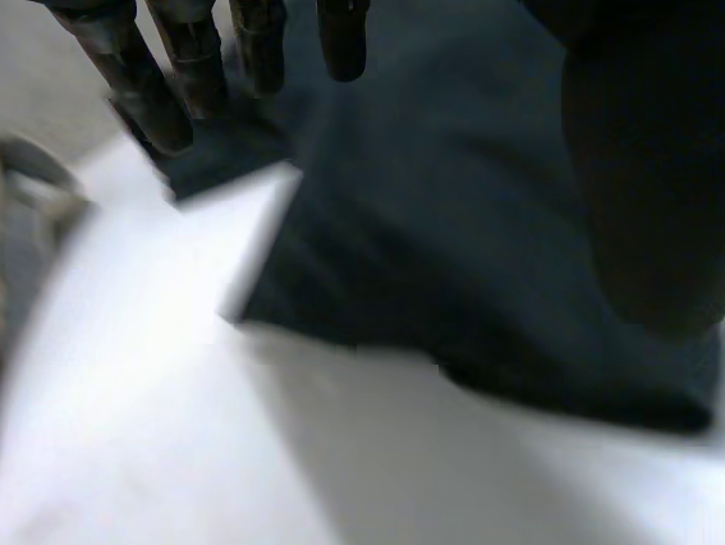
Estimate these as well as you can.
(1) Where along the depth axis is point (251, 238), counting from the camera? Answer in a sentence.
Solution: Point (251, 238) appears at a camera distance of 35.9 cm.
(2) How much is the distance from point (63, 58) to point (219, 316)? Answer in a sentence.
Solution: A string stretched from point (63, 58) to point (219, 316) would measure 48.0 cm.
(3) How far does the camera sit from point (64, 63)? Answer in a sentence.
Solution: The range from the camera to point (64, 63) is 59.7 cm.
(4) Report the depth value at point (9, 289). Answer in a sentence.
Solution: Along the camera's viewing axis, point (9, 289) is 41.2 cm out.
